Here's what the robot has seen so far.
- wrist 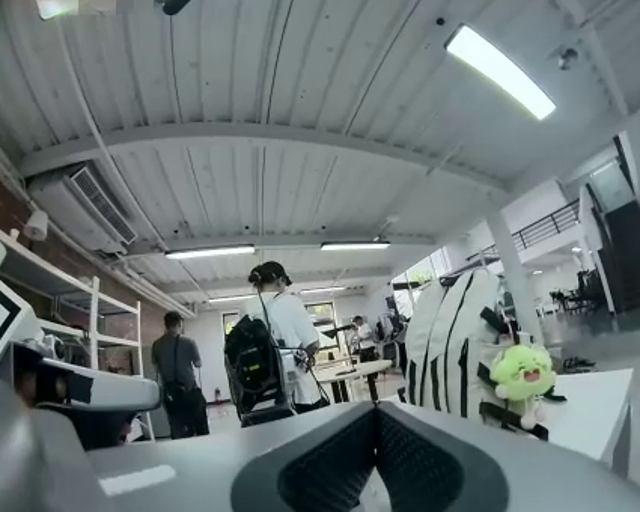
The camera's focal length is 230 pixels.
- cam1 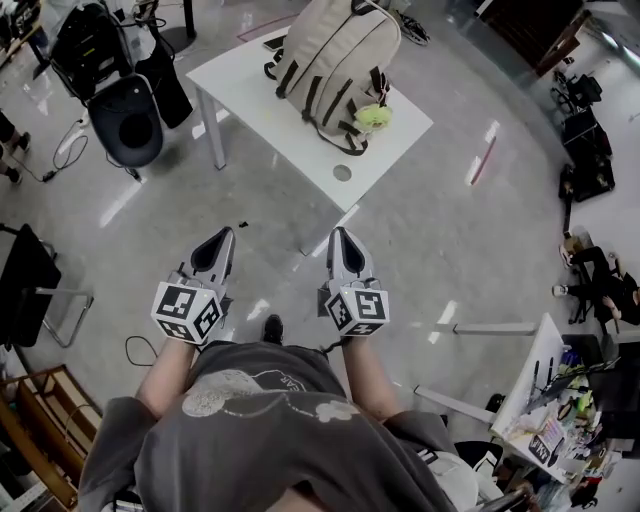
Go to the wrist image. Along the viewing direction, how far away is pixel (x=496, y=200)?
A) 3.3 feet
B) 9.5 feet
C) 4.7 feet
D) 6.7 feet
B) 9.5 feet
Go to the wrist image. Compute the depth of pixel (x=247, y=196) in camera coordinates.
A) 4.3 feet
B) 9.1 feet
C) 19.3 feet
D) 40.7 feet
B) 9.1 feet
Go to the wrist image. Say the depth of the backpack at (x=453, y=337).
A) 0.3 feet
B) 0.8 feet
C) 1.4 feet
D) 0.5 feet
C) 1.4 feet
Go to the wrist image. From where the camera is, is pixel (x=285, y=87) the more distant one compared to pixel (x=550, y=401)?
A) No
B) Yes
B) Yes
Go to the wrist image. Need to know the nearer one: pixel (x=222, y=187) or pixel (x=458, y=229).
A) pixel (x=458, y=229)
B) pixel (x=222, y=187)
B) pixel (x=222, y=187)
